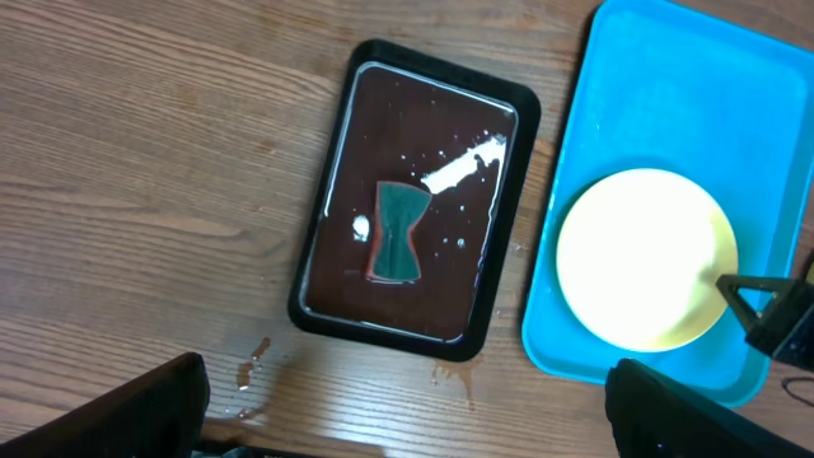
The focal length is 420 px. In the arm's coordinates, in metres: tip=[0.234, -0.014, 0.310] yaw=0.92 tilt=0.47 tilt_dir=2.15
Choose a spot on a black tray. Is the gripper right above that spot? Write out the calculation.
Black tray: at (467, 82)
Where the gripper would land: (352, 260)
Error right in the picture ≈ 0.111 m
Error up in the picture ≈ 0.178 m
Picture right, in the arm's axes = (cos(yaw), sin(yaw)) = (cos(0.92), sin(0.92)) = (0.606, 0.796)
Picture up, in the arm's axes = (-sin(yaw), cos(yaw)) = (-0.796, 0.606)
Move = error right · picture right + error up · picture up = 0.111 · (0.606, 0.796) + 0.178 · (-0.796, 0.606) = (-0.074, 0.196) m
Target = tip + move = (0.234, -0.014) + (-0.074, 0.196) = (0.160, 0.182) m
Length of the move = √((-0.074)² + 0.196²) = 0.210 m
Lined up (within 0.02 m)? 0.210 ≥ 0.02, so no
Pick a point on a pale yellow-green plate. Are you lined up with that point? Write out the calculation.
Pale yellow-green plate: at (645, 243)
Where the gripper would land: (352, 260)
Error right in the picture ≈ 0.319 m
Error up in the picture ≈ 0.019 m
Picture right, in the arm's axes = (cos(yaw), sin(yaw)) = (cos(0.92), sin(0.92)) = (0.606, 0.796)
Picture up, in the arm's axes = (-sin(yaw), cos(yaw)) = (-0.796, 0.606)
Move = error right · picture right + error up · picture up = 0.319 · (0.606, 0.796) + 0.019 · (-0.796, 0.606) = (0.178, 0.265) m
Target = tip + move = (0.234, -0.014) + (0.178, 0.265) = (0.412, 0.251) m
Length of the move = √(0.178² + 0.265²) = 0.319 m
Lined up (within 0.02 m)? 0.319 ≥ 0.02, so no
